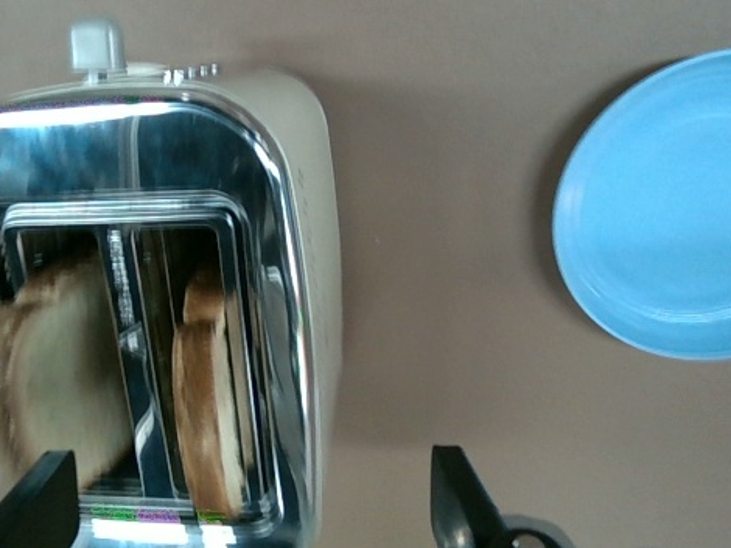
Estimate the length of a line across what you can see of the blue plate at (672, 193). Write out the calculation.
Actual size ≈ 19.1 cm
Edge pixels: (670, 66), (670, 355)
Size in pixels = 355 − 66 = 289 px
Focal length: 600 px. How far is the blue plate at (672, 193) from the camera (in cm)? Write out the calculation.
Distance = focal length × actual size ÷ size in pixels = 600 × 19.1 ÷ 289 = 39.7 cm
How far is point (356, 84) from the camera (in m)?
0.396
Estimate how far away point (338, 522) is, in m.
0.507
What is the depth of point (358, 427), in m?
0.475
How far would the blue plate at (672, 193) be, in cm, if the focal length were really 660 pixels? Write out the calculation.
Distance = focal length × actual size ÷ size in pixels = 660 × 19.1 ÷ 289 = 43.6 cm
